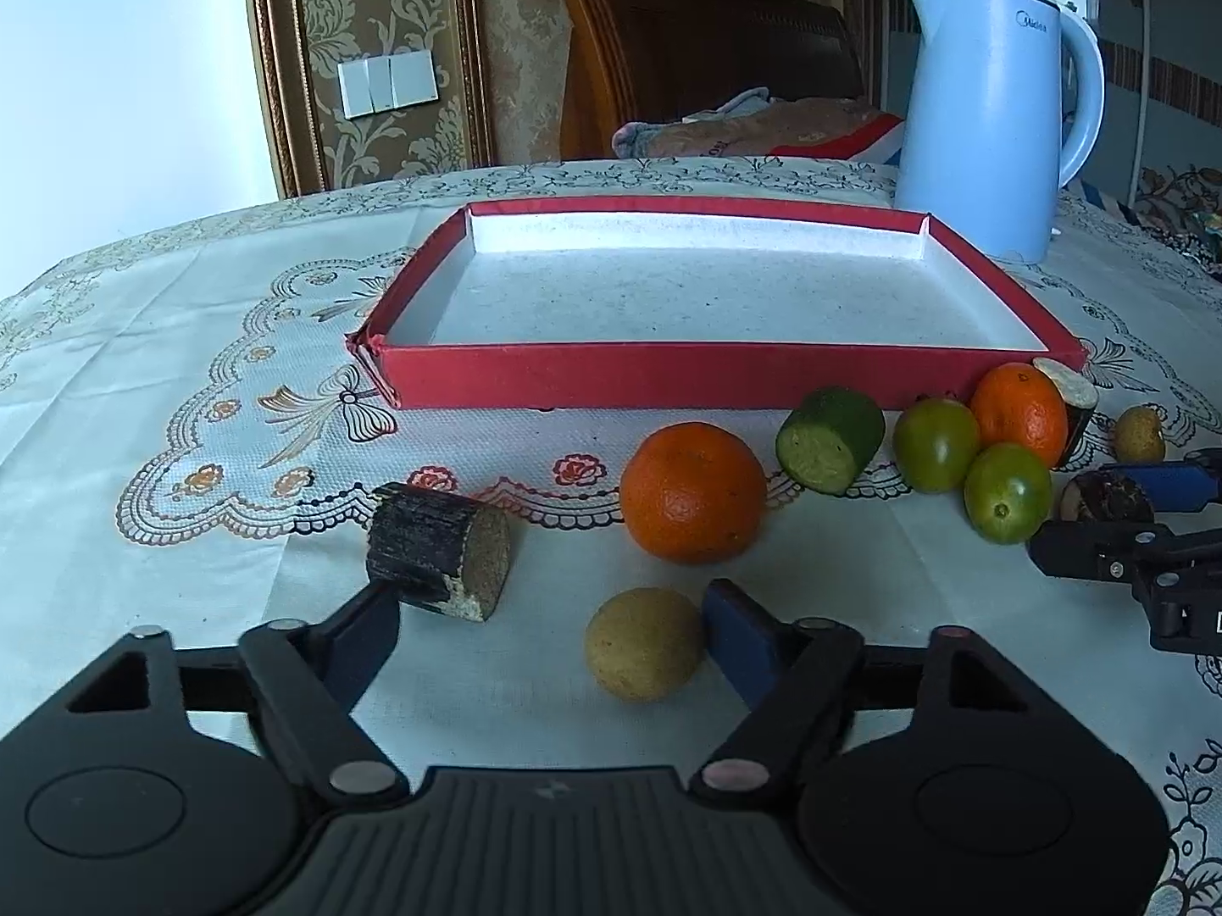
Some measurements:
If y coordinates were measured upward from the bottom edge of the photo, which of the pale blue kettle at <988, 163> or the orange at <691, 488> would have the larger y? the pale blue kettle
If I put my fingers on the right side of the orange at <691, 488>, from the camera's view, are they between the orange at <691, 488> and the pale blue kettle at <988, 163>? yes
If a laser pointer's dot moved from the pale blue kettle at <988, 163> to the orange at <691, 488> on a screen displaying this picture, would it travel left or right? left
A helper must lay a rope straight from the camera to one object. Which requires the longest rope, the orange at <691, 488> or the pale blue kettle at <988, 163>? the pale blue kettle
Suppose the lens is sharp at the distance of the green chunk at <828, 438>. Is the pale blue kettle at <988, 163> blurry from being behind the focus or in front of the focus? behind the focus
